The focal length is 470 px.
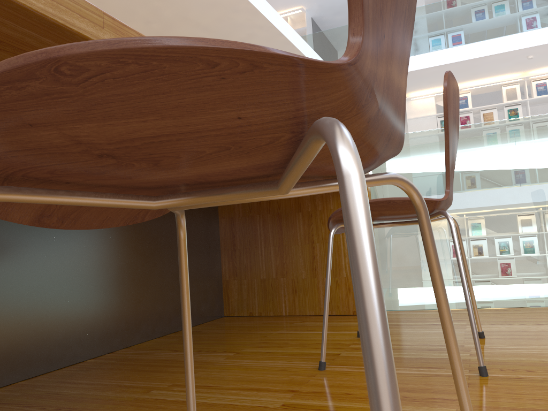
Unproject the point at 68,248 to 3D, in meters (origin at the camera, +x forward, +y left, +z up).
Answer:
(1.42, 0.62, -0.13)

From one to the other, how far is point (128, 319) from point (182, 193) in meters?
1.36

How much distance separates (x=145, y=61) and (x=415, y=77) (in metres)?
7.55

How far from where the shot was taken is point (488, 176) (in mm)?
1965

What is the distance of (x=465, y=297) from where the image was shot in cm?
105

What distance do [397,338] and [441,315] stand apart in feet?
3.41

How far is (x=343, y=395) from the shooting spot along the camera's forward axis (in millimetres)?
939

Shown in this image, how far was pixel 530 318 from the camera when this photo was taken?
1.65m

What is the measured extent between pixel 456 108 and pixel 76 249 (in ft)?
3.79

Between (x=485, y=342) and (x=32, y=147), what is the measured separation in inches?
52.3

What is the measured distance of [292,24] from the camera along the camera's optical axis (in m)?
9.24

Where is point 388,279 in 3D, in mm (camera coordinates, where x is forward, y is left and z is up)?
(2063, -497, -322)

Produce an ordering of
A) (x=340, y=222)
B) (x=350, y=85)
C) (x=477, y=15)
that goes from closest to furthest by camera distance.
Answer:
(x=350, y=85), (x=340, y=222), (x=477, y=15)

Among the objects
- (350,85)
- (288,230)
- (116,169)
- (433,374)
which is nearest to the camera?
(350,85)

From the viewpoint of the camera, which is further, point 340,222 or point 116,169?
point 340,222

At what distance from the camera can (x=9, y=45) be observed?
0.56m

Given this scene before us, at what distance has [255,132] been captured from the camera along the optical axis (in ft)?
0.88

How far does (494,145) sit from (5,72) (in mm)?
2026

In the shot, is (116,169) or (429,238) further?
(429,238)

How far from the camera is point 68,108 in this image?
25 centimetres

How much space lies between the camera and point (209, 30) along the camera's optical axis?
5.60 meters

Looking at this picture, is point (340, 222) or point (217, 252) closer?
point (340, 222)

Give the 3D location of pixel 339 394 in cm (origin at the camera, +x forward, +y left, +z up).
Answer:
(95, -13, -38)
